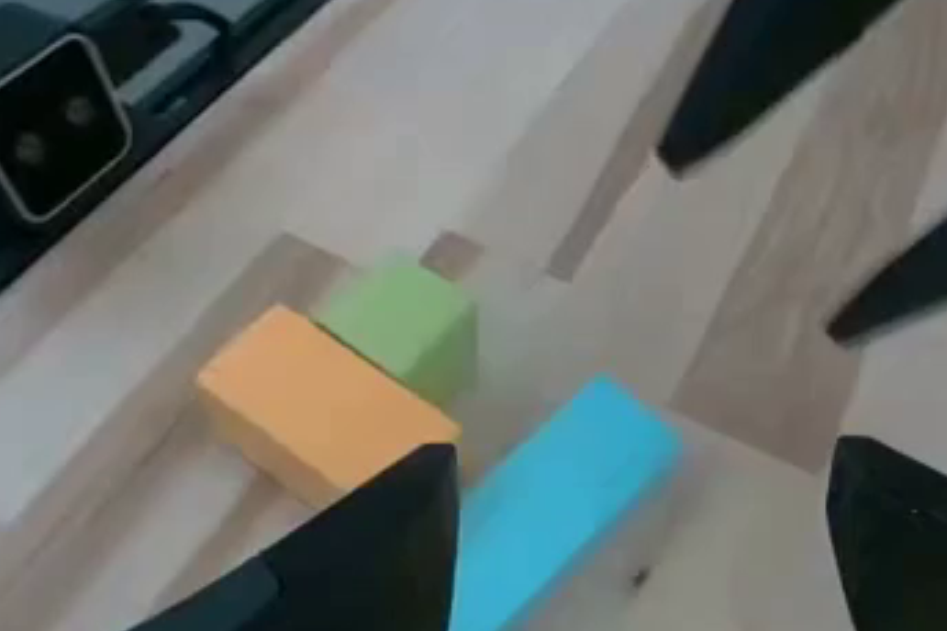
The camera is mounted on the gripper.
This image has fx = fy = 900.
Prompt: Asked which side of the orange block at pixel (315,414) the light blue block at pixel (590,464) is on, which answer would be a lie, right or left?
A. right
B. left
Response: B.

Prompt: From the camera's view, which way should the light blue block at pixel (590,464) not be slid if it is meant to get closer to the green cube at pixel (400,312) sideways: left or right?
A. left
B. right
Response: B.

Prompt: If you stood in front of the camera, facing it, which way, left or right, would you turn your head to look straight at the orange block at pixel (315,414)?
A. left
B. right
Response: B.

